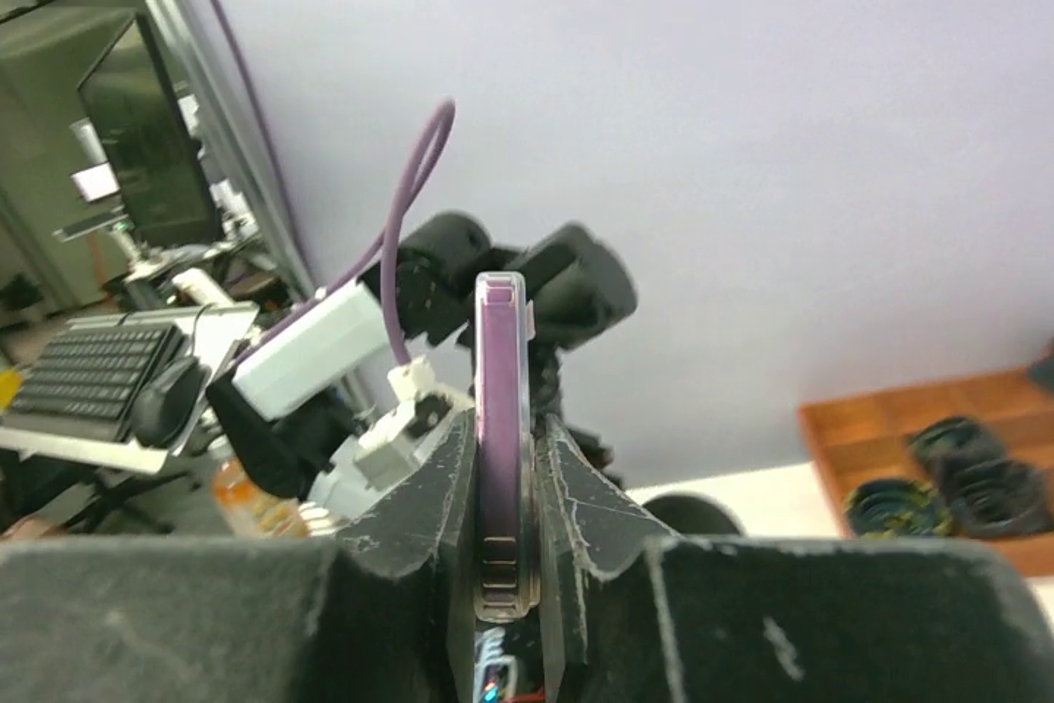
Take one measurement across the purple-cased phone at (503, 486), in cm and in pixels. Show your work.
Physical size ~ 7.1 cm
Edge pixels: (502, 273), (504, 620)
Size in pixels = sqrt((504 - 502)**2 + (620 - 273)**2) = 347 px
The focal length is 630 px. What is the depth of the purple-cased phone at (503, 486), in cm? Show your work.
Depth = focal length * physical size / size in pixels = 630 * 7.1 / 347 = 12.9 cm
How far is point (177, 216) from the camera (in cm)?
67.0
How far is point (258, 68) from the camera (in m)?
0.705
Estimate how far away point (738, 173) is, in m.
0.689
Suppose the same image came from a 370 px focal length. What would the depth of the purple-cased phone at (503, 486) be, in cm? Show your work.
Depth = focal length * physical size / size in pixels = 370 * 7.1 / 347 = 7.6 cm
